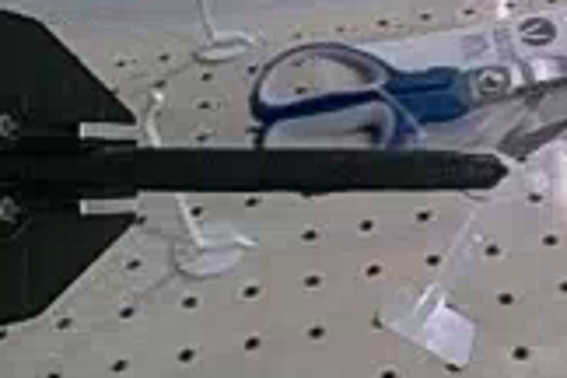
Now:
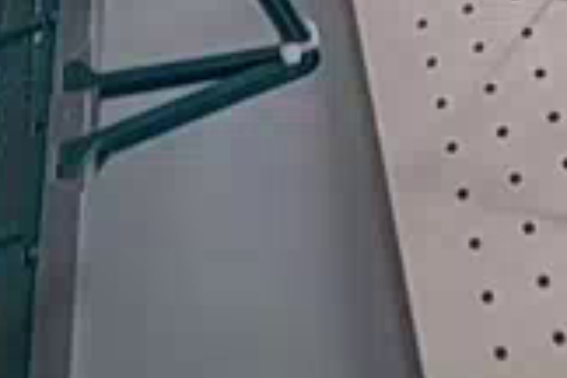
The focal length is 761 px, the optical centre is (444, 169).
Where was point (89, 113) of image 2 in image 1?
out of view
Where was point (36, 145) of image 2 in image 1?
out of view
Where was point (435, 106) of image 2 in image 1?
out of view
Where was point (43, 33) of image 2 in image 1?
out of view
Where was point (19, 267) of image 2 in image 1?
out of view
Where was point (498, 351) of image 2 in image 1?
out of view
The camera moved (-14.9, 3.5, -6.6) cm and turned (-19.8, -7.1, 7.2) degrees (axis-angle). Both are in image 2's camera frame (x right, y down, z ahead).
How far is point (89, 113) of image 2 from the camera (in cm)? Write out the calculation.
In image 1: out of view, so can't triangulate
Estimated depth ≈ 34.2 cm
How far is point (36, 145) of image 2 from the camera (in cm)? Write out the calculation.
In image 1: out of view, so can't triangulate
Estimated depth ≈ 33.9 cm
